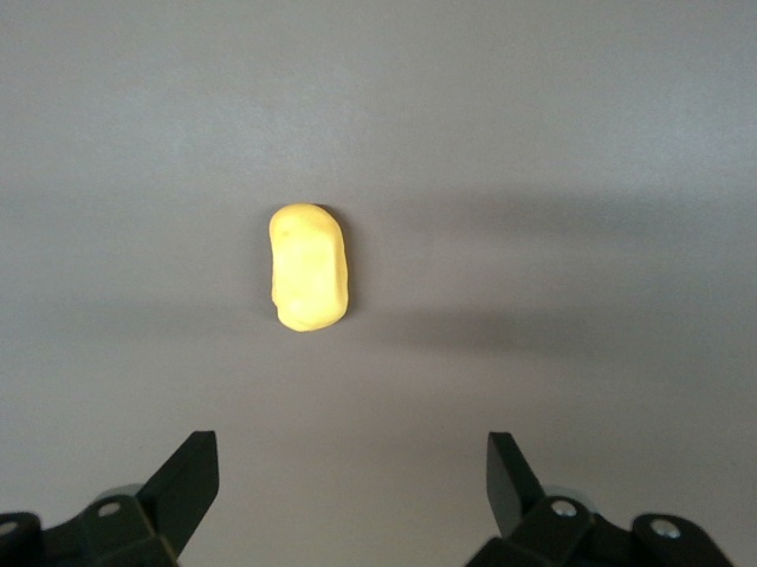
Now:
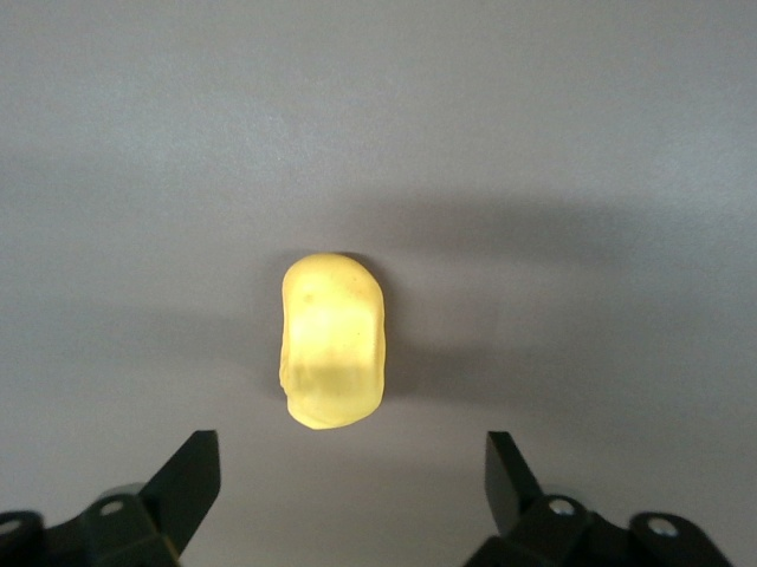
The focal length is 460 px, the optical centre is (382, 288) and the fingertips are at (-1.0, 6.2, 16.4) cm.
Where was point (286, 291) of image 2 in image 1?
[271, 230]
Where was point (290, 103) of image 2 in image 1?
[267, 97]
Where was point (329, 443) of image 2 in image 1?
[313, 348]
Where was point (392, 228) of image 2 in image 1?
[355, 187]
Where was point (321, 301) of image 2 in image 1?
[294, 235]
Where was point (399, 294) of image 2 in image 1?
[358, 233]
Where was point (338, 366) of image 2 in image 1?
[310, 280]
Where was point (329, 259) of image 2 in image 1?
[300, 206]
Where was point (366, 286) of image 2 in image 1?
[326, 222]
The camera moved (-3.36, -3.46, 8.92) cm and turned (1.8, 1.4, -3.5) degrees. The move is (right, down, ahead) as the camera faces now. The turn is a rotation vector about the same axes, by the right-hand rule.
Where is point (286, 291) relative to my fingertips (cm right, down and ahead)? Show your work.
Same point in image 1: (271, 230)
Lens distortion: small
Corrected for the turn = (271, 230) rotated by (-1.8, -1.4, 3.5) degrees = (263, 237)
Disparity in y = 237 - 291 = -54 px
Pixels from centre = 237 - 288 = -51 px
Depth = (focal length · move down - pixels from centre · move ahead) / disparity = (460 · (-3.46) - (-51) · 8.92) / (-54) = (-1591.6 - (-454.92)) / (-54) = -1136.68 / (-54) = 21.0 cm
Right of the camera = (x - centre x) · depth / focal length = (286 - 382) · 21.0 / 460 = -4.4 cm
Down from the camera = (y - centre y) · depth / focal length = (291 - 288) · 21.0 / 460 = 0.1 cm
From the fingertips = (right, down, depth) - fingertips = (-4.4, 0.1, 21.0) - (-1.0, 6.2, 16.4) = (-3.4, -6.1, 4.6) cm
Between the fingers? no
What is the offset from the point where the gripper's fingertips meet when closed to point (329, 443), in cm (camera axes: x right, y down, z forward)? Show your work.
Same point in image 1: (313, 348)
Lens distortion: small
Corrected for the turn = (313, 348) rotated by (-1.8, -1.4, 3.5) degrees = (297, 358)
Disparity in y = 358 - 443 = -85 px
Pixels from centre = 358 - 288 = 70 px
Depth = (focal length · move down - pixels from centre · move ahead) / disparity = (460 · (-3.46) - 70 · 8.92) / (-85) = (-1591.6 - 624.4) / (-85) = -2216 / (-85) = 26.1 cm
Right of the camera = (x - centre x) · depth / focal length = (329 - 382) · 26.1 / 460 = -3.0 cm
Down from the camera = (y - centre y) · depth / focal length = (443 - 288) · 26.1 / 460 = 8.8 cm
From the fingertips = (right, down, depth) - fingertips = (-3.0, 8.8, 26.1) - (-1.0, 6.2, 16.4) = (-2.0, 2.6, 9.7) cm
Between the fingers? no
